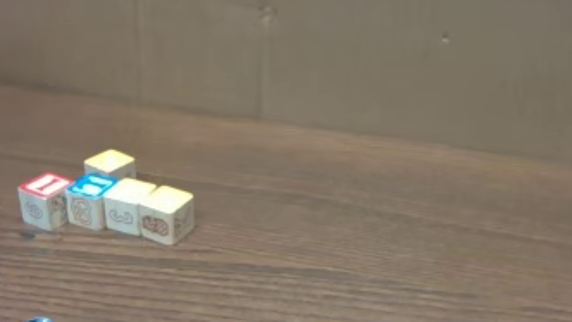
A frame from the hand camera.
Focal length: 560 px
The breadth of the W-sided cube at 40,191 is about 33 mm.
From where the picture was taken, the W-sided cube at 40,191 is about 418 mm away.
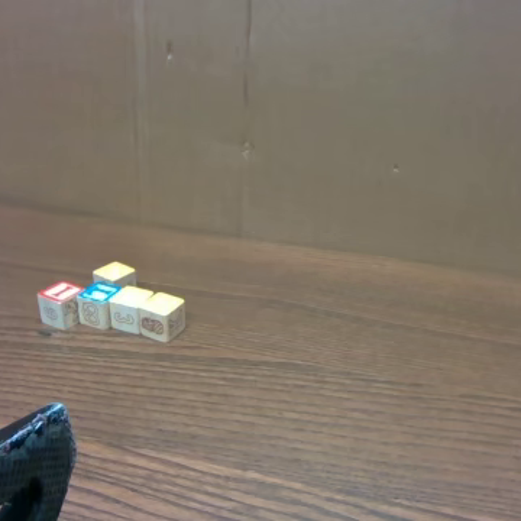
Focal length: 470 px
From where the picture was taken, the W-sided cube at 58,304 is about 415 mm away.
